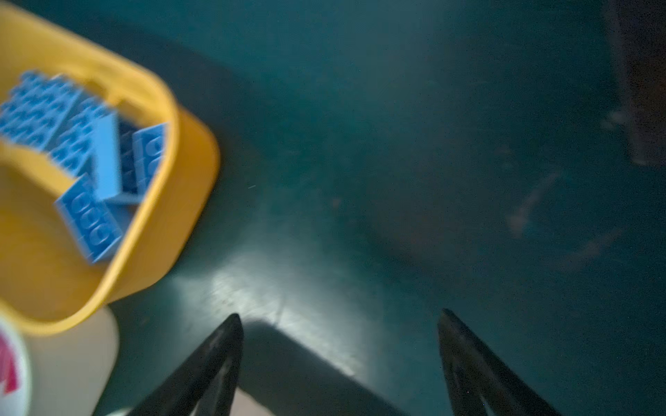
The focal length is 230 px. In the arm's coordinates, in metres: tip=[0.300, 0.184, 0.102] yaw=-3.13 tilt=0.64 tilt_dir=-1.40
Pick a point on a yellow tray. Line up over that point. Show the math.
Yellow tray: at (59, 289)
Going straight down, the gripper lands at: (345, 282)
Offset right in the picture ≈ -0.195 m
Offset up in the picture ≈ -0.001 m
Picture right, in the arm's axes = (cos(yaw), sin(yaw)) = (cos(-3.13), sin(-3.13)) = (-1.000, -0.012)
Picture up, in the arm's axes = (-sin(yaw), cos(yaw)) = (0.012, -1.000)
Move = offset right * picture right + offset up * picture up = -0.195 * (-1.000, -0.012) + (-0.001) * (0.012, -1.000) = (0.195, 0.003) m
Goal = tip + move = (0.300, 0.184) + (0.195, 0.003) = (0.495, 0.187) m
Distance to move = sqrt(0.195^2 + 0.003^2) = 0.195 m
Lined up to begin with (within 0.02 m)? 0.195 >= 0.02, so no
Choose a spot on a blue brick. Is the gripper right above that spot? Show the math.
Blue brick: at (149, 137)
Going straight down, the gripper lands at: (345, 282)
Offset right in the picture ≈ -0.163 m
Offset up in the picture ≈ 0.110 m
Picture right, in the arm's axes = (cos(yaw), sin(yaw)) = (cos(-3.13), sin(-3.13)) = (-1.000, -0.012)
Picture up, in the arm's axes = (-sin(yaw), cos(yaw)) = (0.012, -1.000)
Move = offset right * picture right + offset up * picture up = -0.163 * (-1.000, -0.012) + 0.110 * (0.012, -1.000) = (0.164, -0.108) m
Goal = tip + move = (0.300, 0.184) + (0.164, -0.108) = (0.464, 0.076) m
Distance to move = sqrt(0.164^2 + (-0.108)^2) = 0.196 m
Lined up (within 0.02 m)? 0.196 >= 0.02, so no
